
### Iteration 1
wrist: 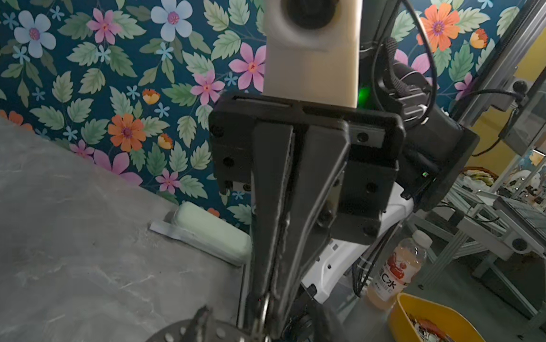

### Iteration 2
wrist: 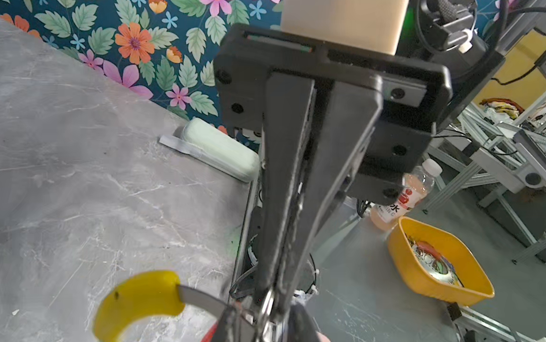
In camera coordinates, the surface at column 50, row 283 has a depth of 38 cm.
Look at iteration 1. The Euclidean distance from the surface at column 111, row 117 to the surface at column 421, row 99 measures 67 cm.
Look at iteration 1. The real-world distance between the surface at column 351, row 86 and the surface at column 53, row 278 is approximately 48 cm.
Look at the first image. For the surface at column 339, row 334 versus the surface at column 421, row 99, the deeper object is the surface at column 421, row 99.
